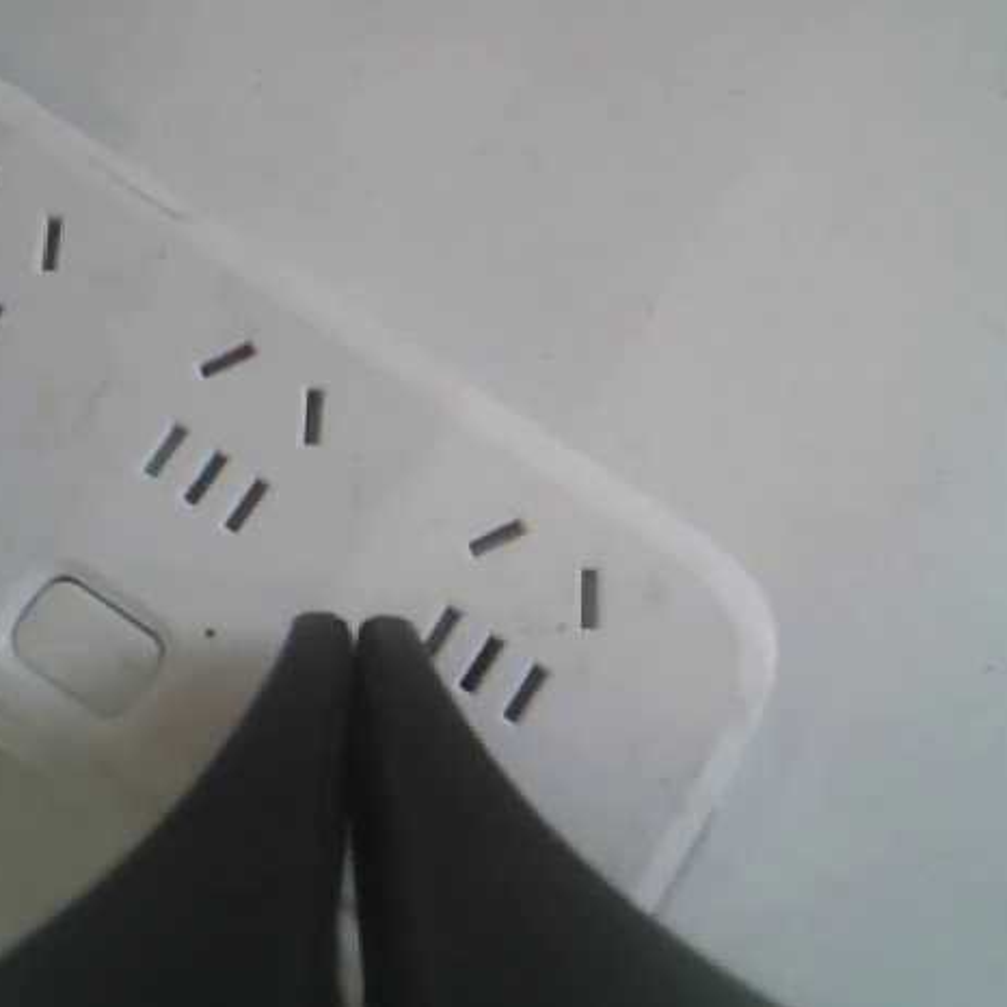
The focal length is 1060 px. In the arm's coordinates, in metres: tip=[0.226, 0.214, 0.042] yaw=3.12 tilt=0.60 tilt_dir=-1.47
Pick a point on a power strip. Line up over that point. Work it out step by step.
Power strip: pixel (55, 444)
Going straight down, the gripper lands at: (372, 758)
Error right in the image ≈ -0.042 m
Error up in the image ≈ 0.040 m
Image right, in the arm's axes = (cos(yaw), sin(yaw)) = (cos(3.12), sin(3.12)) = (-1.000, 0.022)
Image up, in the arm's axes = (-sin(yaw), cos(yaw)) = (-0.022, -1.000)
Move = error right × image right + error up × image up = -0.042 × (-1.000, 0.022) + 0.040 × (-0.022, -1.000) = (0.041, -0.041) m
Goal = tip + move = (0.226, 0.214) + (0.041, -0.041) = (0.267, 0.173) m
Distance to move = √(0.041² + (-0.041)²) = 0.058 m
Lined up to begin with (within 0.02 m)? 0.058 ≥ 0.02, so no
